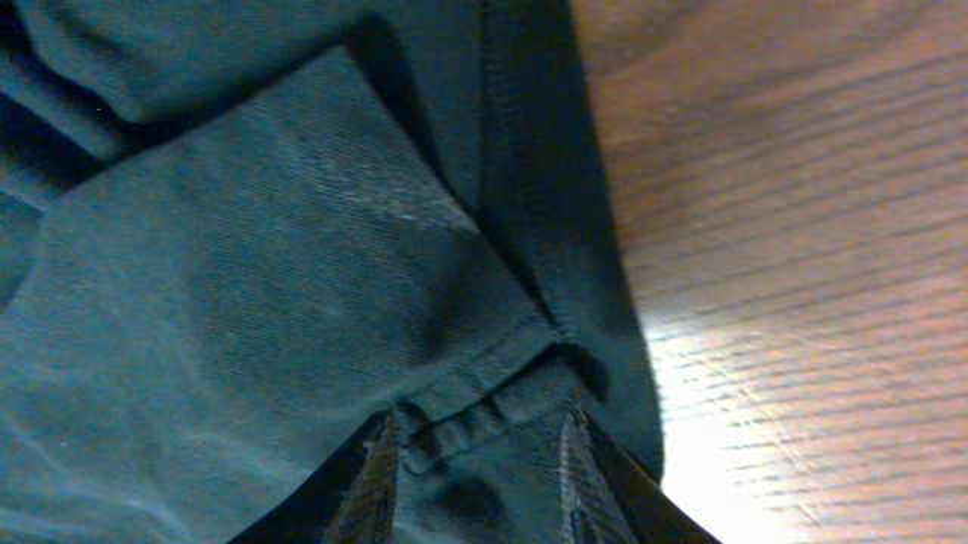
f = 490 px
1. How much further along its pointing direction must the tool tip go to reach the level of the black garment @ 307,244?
3.4 cm
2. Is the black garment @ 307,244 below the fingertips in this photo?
No
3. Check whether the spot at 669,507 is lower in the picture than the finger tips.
Yes
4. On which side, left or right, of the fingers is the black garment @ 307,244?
Left
